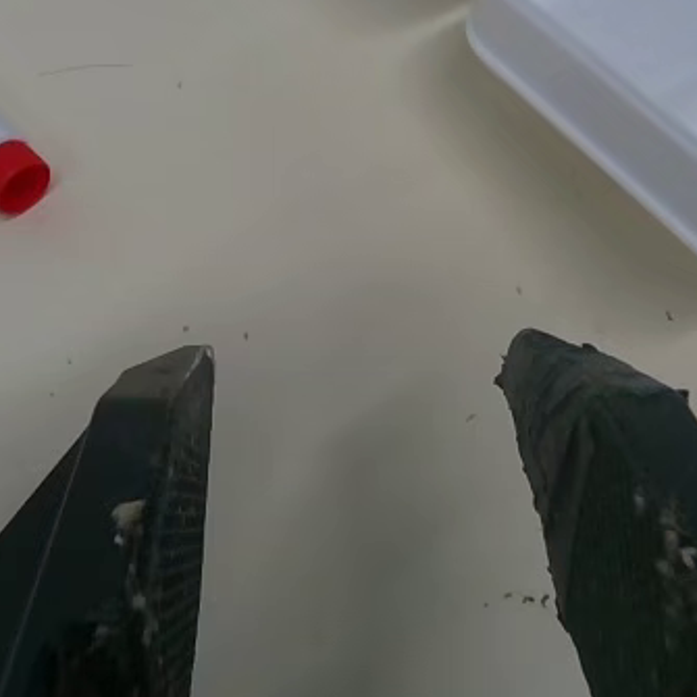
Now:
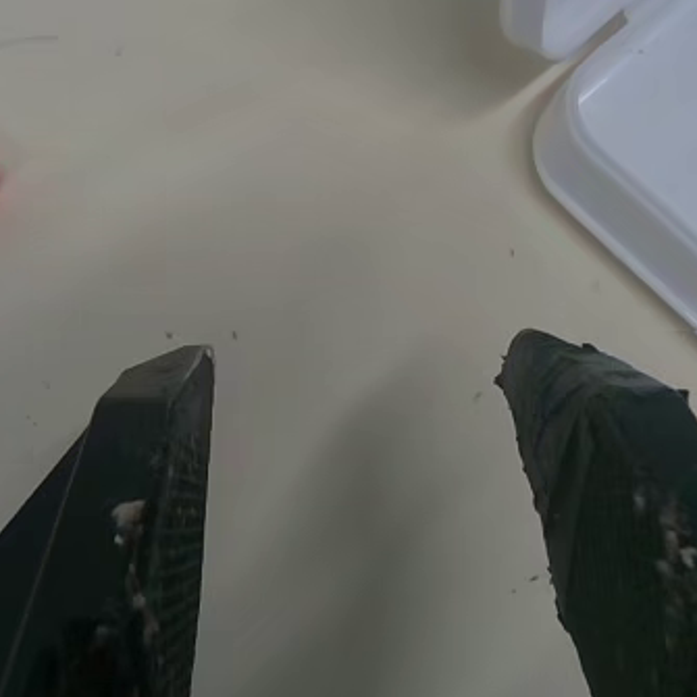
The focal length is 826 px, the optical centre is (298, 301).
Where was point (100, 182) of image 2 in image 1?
[143, 190]
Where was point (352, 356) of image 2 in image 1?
[353, 366]
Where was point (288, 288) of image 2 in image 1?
[300, 299]
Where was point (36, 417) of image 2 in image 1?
[57, 391]
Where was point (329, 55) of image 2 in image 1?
[365, 96]
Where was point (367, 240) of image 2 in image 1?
[380, 263]
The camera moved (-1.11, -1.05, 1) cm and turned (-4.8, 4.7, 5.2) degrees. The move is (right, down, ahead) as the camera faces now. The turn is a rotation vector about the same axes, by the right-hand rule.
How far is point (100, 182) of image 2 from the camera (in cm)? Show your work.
Match in image 1: (143, 190)
Lens distortion: small
Without the rotation = (143, 190) rotated by (4.8, -4.7, -5.2) degrees = (56, 134)
Disparity in y = 134 - 182 = -48 px
Pixels from centre = 134 - 301 = -167 px
Depth = (focal length · move down - pixels from centre · move ahead) / disparity = (826 · (-1.05) - (-167) · 1) / (-48) = (-867.3 - (-167)) / (-48) = -700.3 / (-48) = 14.6 cm
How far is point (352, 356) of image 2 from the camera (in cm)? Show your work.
Match in image 1: (353, 366)
Lens distortion: small
Without the rotation = (353, 366) rotated by (4.8, -4.7, -5.2) degrees = (288, 295)
Disparity in x = 288 - 352 = -64 px
Pixels from centre = 288 - 298 = -10 px
Depth = (focal length · move right - pixels from centre · move ahead) / disparity = (826 · (-1.11) - (-10) · 1) / (-64) = (-916.86 - (-10)) / (-64) = -906.86 / (-64) = 14.2 cm
